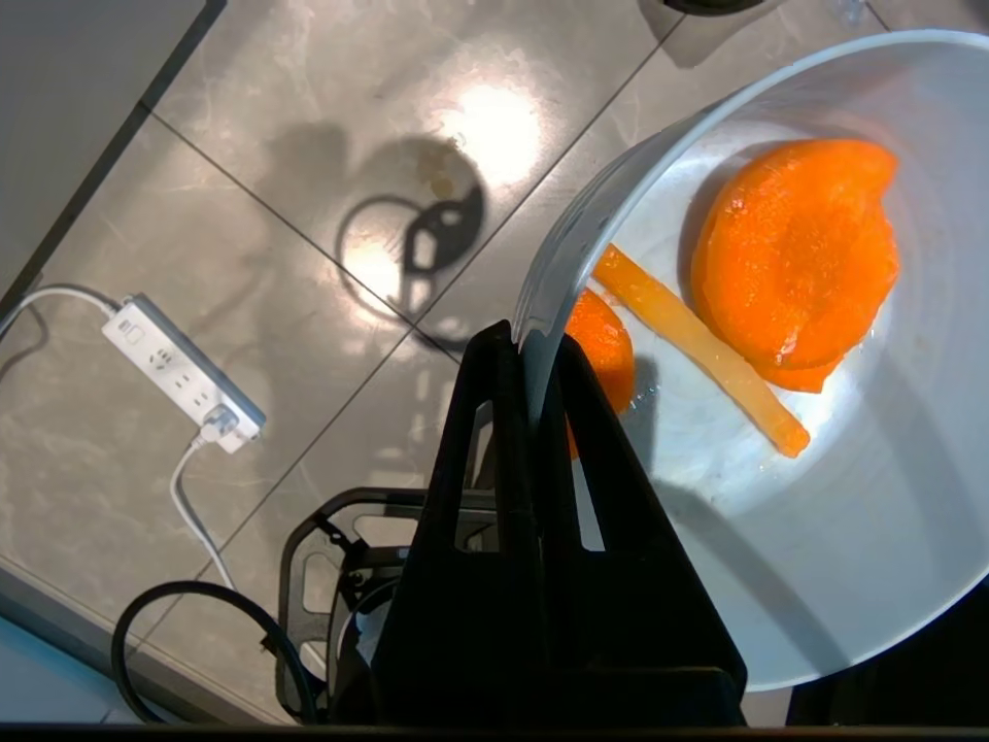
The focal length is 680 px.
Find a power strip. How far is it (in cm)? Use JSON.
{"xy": [140, 331], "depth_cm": 77.7}
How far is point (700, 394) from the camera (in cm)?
15.1
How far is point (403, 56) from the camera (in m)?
0.723
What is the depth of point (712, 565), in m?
0.155
